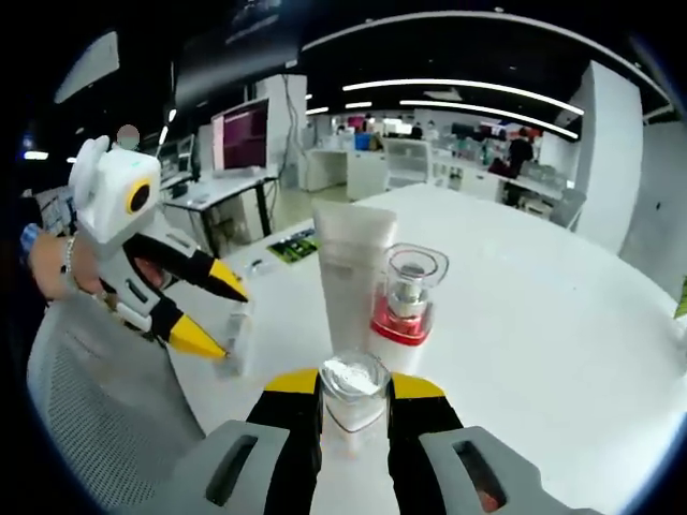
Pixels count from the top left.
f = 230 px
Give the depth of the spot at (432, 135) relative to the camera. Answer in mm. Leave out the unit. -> 4506
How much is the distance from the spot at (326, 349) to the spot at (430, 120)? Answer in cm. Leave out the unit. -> 572
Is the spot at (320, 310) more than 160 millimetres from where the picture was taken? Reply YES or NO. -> YES.
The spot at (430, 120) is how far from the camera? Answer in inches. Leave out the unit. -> 171
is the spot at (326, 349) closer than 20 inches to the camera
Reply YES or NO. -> YES.
